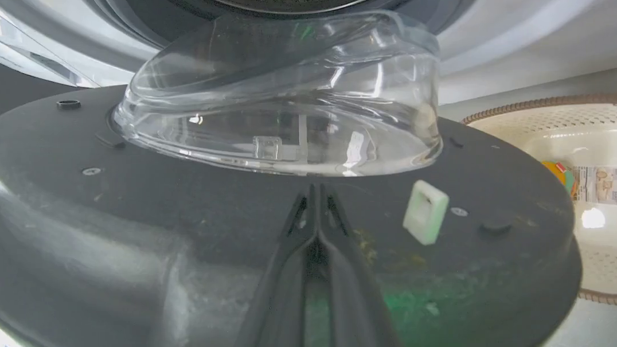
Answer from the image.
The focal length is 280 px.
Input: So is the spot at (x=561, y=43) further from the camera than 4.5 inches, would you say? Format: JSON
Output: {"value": true}
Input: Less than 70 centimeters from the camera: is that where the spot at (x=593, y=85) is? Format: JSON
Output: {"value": true}
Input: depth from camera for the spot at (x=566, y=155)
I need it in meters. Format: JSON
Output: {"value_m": 0.436}
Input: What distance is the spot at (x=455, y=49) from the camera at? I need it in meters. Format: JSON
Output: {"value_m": 0.302}
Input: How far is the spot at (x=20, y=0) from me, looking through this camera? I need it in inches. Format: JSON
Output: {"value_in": 9.7}
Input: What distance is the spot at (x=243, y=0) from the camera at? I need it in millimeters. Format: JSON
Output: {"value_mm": 419}
